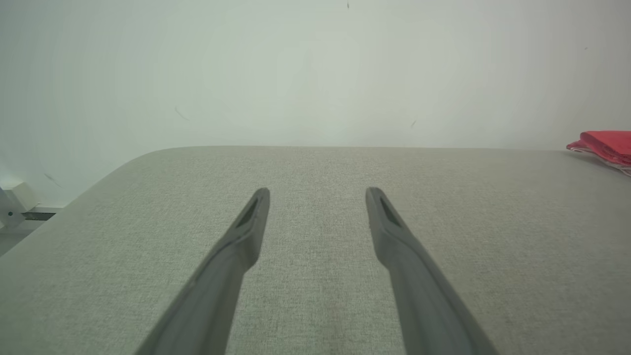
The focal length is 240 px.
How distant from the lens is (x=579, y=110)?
1.964ft

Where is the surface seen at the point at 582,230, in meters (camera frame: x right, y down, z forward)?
(0.299, 0.047, 0.253)

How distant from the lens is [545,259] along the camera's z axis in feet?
0.73

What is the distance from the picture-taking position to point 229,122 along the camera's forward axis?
2.005 feet

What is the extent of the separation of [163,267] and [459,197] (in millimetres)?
340

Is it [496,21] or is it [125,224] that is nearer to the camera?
[125,224]

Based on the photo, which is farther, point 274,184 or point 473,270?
point 274,184

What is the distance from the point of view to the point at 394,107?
1.962ft

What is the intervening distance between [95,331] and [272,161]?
28.4cm

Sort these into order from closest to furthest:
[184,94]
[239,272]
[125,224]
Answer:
[239,272]
[125,224]
[184,94]

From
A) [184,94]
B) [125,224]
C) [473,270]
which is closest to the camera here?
[473,270]

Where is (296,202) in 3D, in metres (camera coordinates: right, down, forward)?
(-0.025, 0.017, 0.288)

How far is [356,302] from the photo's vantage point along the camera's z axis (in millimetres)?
189

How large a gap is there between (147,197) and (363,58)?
20.09 inches

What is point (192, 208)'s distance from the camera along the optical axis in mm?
282

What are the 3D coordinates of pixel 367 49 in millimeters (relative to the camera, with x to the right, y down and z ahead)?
(114, -316, 533)

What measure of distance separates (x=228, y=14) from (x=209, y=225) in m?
0.48

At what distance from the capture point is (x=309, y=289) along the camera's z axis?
198 millimetres

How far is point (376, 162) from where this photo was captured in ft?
1.28

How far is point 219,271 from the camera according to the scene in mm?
69

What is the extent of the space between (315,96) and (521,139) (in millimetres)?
576

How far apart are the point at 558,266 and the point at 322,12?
575 mm

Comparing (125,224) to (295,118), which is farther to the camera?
(295,118)
